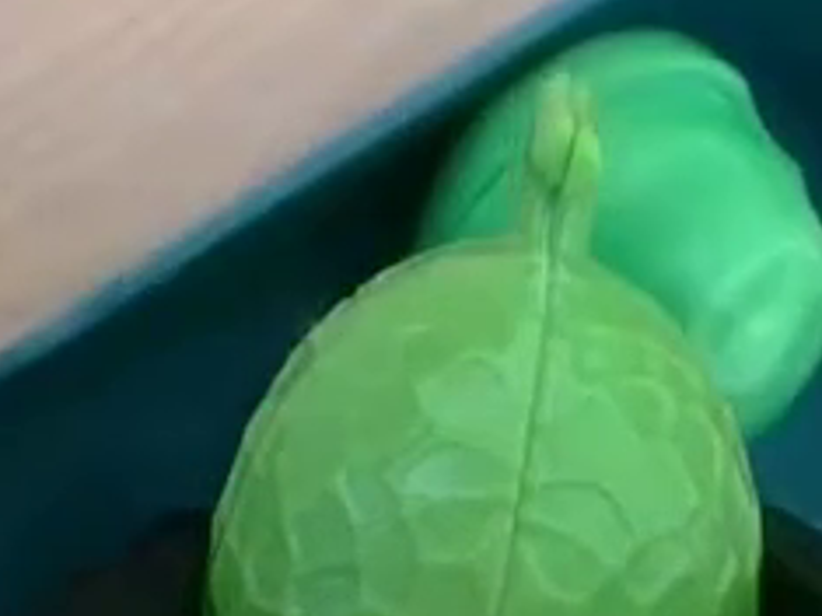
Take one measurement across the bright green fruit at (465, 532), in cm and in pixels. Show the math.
True size ~ 4.1 cm
Endpoints: (218, 532), (757, 532)
Size in pixels = 757 - 218 = 539 px
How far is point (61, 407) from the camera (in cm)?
13.9
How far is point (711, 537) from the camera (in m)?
0.083
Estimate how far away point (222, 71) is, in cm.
15.0
